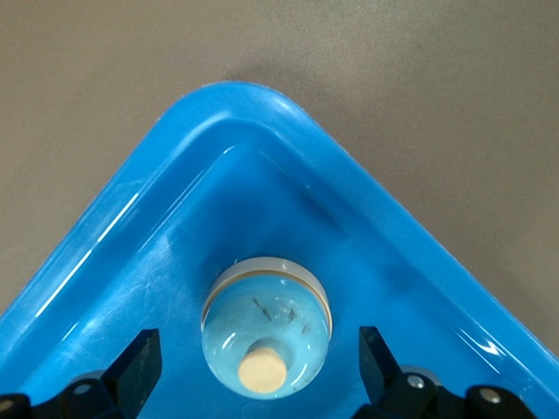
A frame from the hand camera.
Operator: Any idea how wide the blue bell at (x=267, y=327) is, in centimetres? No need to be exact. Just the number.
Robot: 6
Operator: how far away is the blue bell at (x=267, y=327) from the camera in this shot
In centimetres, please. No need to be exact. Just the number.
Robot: 14
